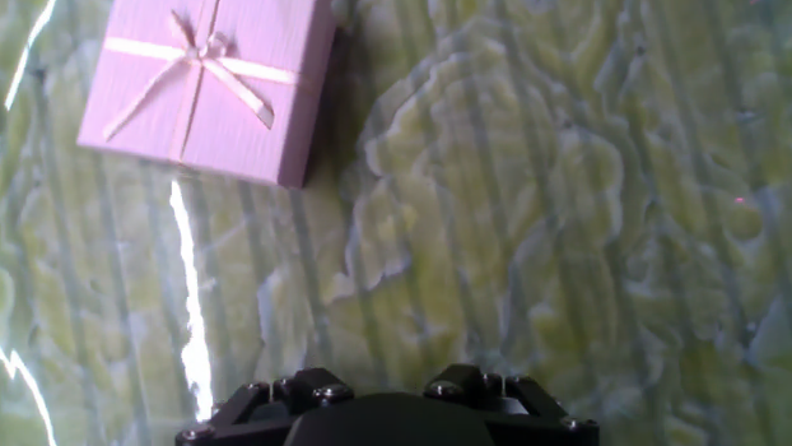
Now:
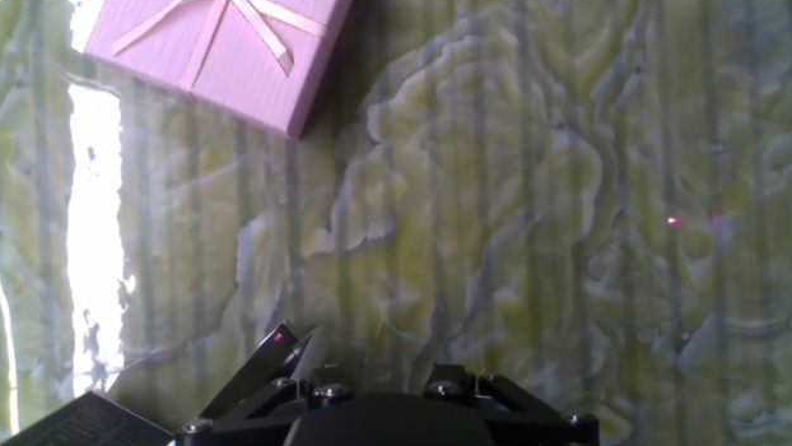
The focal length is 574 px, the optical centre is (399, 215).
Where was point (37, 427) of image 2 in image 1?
out of view
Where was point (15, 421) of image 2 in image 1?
out of view
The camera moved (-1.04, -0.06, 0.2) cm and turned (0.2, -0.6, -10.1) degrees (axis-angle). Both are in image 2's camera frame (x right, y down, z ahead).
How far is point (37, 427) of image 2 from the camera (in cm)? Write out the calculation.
In image 1: out of view, so can't triangulate
Depth ≈ 37.1 cm
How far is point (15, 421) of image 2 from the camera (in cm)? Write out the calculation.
In image 1: out of view, so can't triangulate
Depth ≈ 46.7 cm
